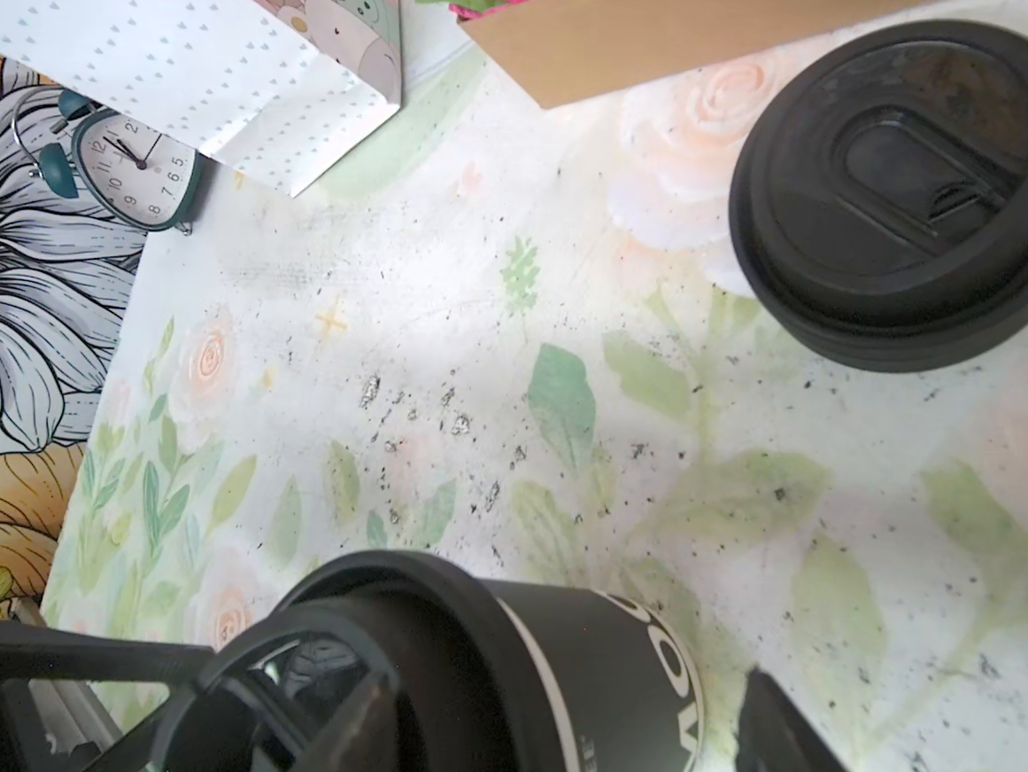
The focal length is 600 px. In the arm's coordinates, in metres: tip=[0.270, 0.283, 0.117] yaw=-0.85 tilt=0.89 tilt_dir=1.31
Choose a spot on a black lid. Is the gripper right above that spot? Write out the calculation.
Black lid: pixel (917, 181)
Where the gripper would land: (776, 612)
Error right in the image ≈ 0.053 m
Error up in the image ≈ 0.104 m
Image right, in the arm's axes = (cos(yaw), sin(yaw)) = (cos(-0.85), sin(-0.85)) = (0.660, -0.751)
Image up, in the arm's axes = (-sin(yaw), cos(yaw)) = (0.751, 0.660)
Move = error right × image right + error up × image up = 0.053 × (0.660, -0.751) + 0.104 × (0.751, 0.660) = (0.113, 0.029) m
Goal = tip + move = (0.270, 0.283) + (0.113, 0.029) = (0.383, 0.312) m
Distance to move = √(0.113² + 0.029²) = 0.117 m
Lined up (within 0.02 m)? 0.117 ≥ 0.02, so no
